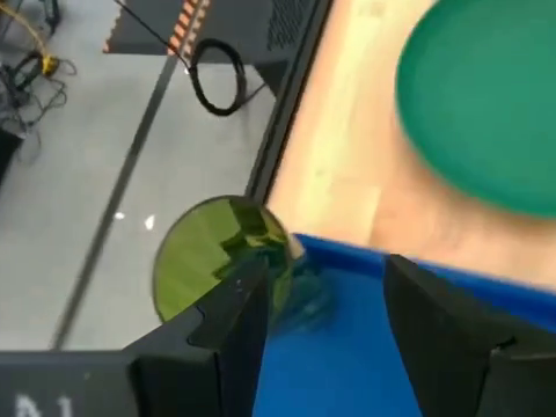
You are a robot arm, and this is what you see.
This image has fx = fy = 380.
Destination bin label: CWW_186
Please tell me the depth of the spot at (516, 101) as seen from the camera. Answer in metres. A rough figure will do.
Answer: 0.3 metres.
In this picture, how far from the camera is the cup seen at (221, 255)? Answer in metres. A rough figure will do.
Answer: 0.2 metres.
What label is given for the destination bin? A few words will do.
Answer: CWW_186
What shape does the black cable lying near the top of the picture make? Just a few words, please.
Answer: A round loop
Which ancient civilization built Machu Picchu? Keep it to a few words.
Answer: The Inca
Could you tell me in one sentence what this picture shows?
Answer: A robot gripper's dark fingers reach over a blue container beside a shiny yellow-green cup-like object, with a green plate on a wooden surface and cables on a grey floor.
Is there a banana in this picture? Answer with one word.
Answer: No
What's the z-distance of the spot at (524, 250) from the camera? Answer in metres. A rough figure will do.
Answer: 0.3 metres.
